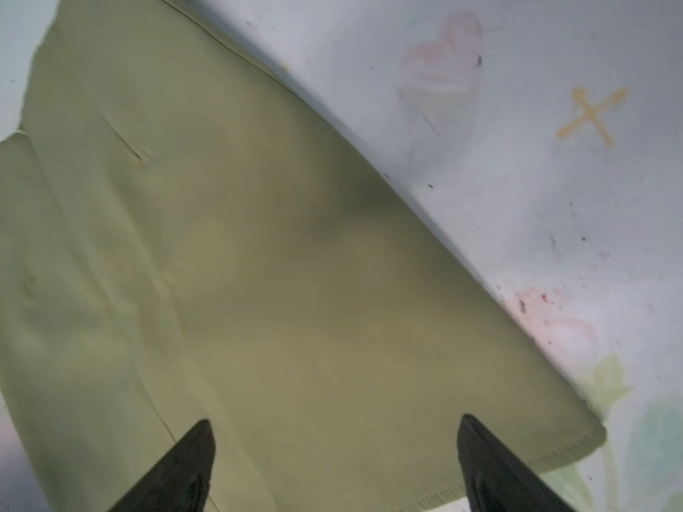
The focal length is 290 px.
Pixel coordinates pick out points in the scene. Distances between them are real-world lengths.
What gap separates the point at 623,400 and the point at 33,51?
1.475ft

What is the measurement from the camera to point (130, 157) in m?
0.211

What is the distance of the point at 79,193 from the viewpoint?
0.764 ft

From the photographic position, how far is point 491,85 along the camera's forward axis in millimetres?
138

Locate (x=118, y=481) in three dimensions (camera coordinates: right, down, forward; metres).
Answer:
(-0.205, 0.194, 0.249)

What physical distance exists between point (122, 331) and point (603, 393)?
0.314 meters

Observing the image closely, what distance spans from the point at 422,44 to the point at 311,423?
8.16 inches

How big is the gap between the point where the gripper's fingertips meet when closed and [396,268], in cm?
8.7

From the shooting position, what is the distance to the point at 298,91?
167 millimetres

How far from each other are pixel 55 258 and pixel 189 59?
209mm

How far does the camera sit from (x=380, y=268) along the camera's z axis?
0.159 m

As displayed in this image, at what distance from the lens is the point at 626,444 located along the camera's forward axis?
13.1 centimetres

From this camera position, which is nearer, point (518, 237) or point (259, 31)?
point (518, 237)

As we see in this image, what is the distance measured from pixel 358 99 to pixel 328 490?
220 millimetres

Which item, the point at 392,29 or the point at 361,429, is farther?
the point at 361,429

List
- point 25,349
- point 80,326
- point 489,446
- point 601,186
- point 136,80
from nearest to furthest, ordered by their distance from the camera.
point 489,446
point 601,186
point 136,80
point 80,326
point 25,349

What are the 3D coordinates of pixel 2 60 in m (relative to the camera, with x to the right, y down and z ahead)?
(-0.297, -0.160, 0.250)

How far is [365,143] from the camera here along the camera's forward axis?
0.157m

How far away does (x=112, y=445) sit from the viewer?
9.72 inches

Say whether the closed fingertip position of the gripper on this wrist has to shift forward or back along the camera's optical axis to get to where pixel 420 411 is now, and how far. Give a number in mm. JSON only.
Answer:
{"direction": "forward", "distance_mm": 66}

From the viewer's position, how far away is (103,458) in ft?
0.830

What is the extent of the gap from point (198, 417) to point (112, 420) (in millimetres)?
102

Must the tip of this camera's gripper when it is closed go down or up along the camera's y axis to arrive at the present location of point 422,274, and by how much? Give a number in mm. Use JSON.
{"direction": "up", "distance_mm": 44}

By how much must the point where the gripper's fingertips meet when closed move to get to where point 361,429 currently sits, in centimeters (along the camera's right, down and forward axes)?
(1.6, 4.3, 7.7)

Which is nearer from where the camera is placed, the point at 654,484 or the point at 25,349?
the point at 654,484

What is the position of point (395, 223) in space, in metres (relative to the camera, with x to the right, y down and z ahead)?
(0.029, -0.016, 0.155)

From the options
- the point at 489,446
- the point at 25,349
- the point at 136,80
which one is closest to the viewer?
the point at 489,446
